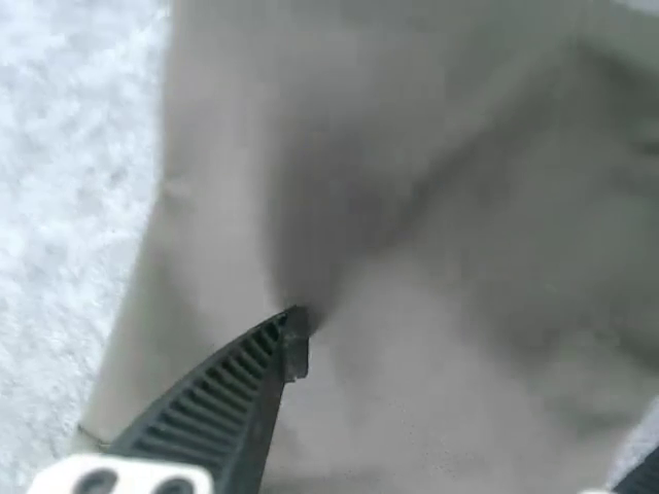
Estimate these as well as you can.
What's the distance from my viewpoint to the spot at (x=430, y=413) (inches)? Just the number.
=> 5.8
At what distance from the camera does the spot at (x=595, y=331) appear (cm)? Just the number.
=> 13.3
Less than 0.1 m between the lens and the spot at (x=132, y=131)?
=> no
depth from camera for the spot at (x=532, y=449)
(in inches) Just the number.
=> 5.7
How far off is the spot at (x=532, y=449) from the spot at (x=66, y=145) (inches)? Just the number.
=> 7.3
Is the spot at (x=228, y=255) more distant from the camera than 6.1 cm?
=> yes
